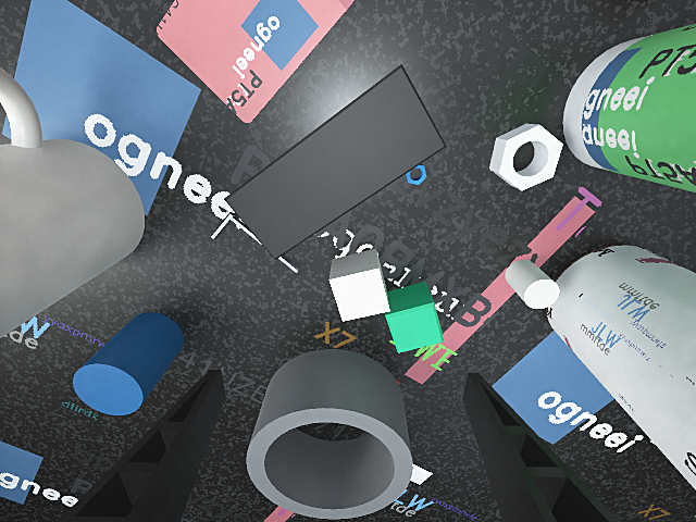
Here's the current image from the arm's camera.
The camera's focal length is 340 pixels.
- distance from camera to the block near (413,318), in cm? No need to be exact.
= 18
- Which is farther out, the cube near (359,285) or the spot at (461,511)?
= spot at (461,511)
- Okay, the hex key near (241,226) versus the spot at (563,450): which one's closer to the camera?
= hex key near (241,226)
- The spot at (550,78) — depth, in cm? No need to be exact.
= 16
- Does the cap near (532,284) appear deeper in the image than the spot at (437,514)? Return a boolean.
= false
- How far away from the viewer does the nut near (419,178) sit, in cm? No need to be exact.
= 17
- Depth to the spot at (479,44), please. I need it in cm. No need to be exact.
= 15
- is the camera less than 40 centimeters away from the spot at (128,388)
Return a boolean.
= true
